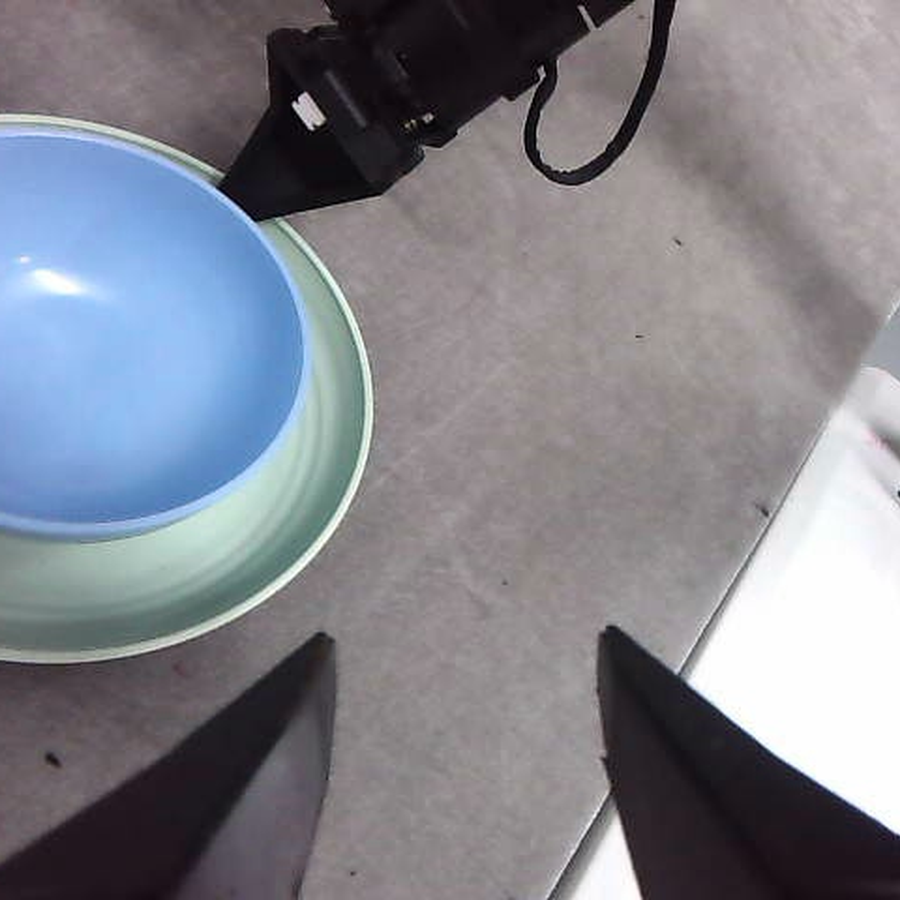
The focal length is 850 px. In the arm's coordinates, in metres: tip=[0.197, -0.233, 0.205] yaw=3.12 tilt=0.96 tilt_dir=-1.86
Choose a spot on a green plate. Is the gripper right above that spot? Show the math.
Green plate: pixel (139, 591)
Where the gripper would land: (268, 831)
Gap right in the picture: about -0.052 m
Gap up in the picture: about 0.063 m
Picture right, in the arm's axes = (cos(yaw), sin(yaw)) = (cos(3.12), sin(3.12)) = (-1.000, 0.022)
Picture up, in the arm's axes = (-sin(yaw), cos(yaw)) = (-0.022, -1.000)
Move = gap right * picture right + gap up * picture up = -0.052 * (-1.000, 0.022) + 0.063 * (-0.022, -1.000) = (0.051, -0.064) m
Target = tip + move = (0.197, -0.233) + (0.051, -0.064) = (0.248, -0.297) m
Distance to move = sqrt(0.051^2 + (-0.064)^2) = 0.082 m
Lined up (within 0.02 m)? 0.082 >= 0.02, so no
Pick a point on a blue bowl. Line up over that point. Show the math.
Blue bowl: pixel (64, 329)
Where the gripper would land: (268, 831)
Gap right in the picture: about -0.092 m
Gap up in the picture: about 0.148 m
Picture right, in the arm's axes = (cos(yaw), sin(yaw)) = (cos(3.12), sin(3.12)) = (-1.000, 0.022)
Picture up, in the arm's axes = (-sin(yaw), cos(yaw)) = (-0.022, -1.000)
Move = gap right * picture right + gap up * picture up = -0.092 * (-1.000, 0.022) + 0.148 * (-0.022, -1.000) = (0.089, -0.150) m
Target = tip + move = (0.197, -0.233) + (0.089, -0.150) = (0.286, -0.383) m
Distance to move = sqrt(0.089^2 + (-0.150)^2) = 0.174 m
Lined up already (within 0.02 m)? 0.174 >= 0.02, so no
